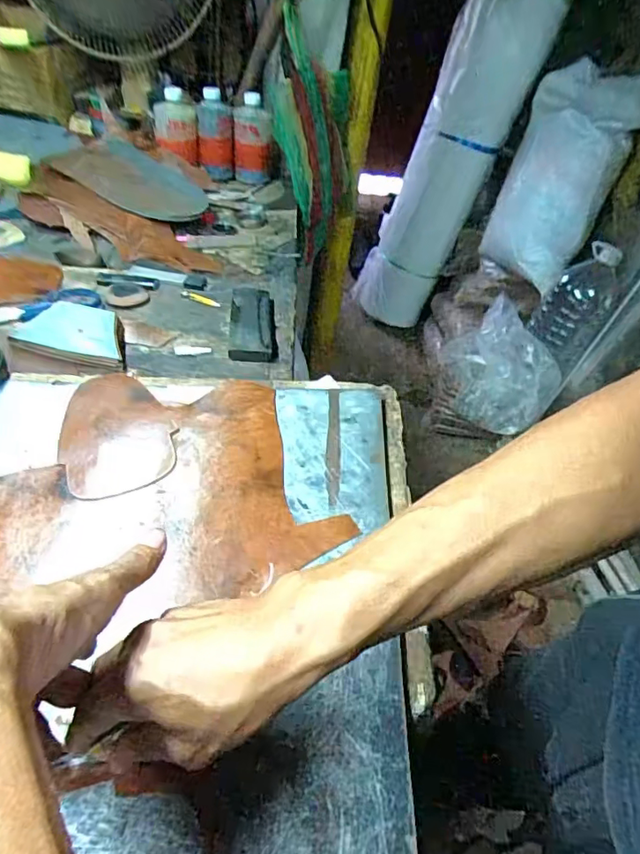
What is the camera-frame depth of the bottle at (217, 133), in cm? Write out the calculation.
Opposite edges: (214, 86), (216, 180)
Actual size parallel to the image plane ≈ 18.1 cm
Size in the image = √((216 - 214)² + (180 - 86)²) = 94 px
Focal length ≈ 540 px
Depth = focal length · actual size / size in the image = 540 · 18.1 / 94 = 104.0 cm
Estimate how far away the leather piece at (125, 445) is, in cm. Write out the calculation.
Opposite edges: (116, 373), (116, 497)
Actual size parallel to the image plane ≈ 11.6 cm
Size in the image = 497 - 373 = 124 px
Depth = focal length · actual size / size in the image = 540 · 11.6 / 124 = 50.5 cm
